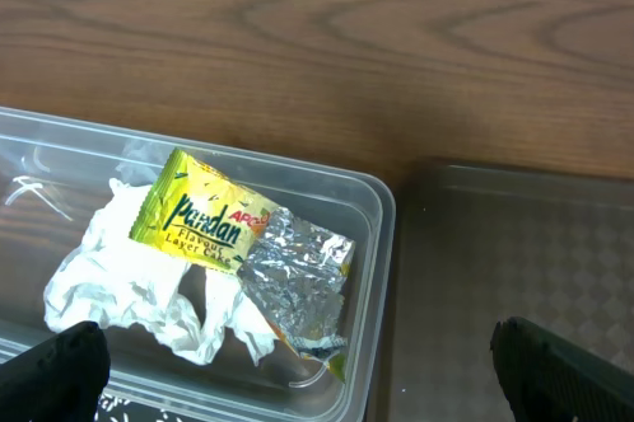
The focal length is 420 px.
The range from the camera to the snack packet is 241 mm.
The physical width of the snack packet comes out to 65 mm.
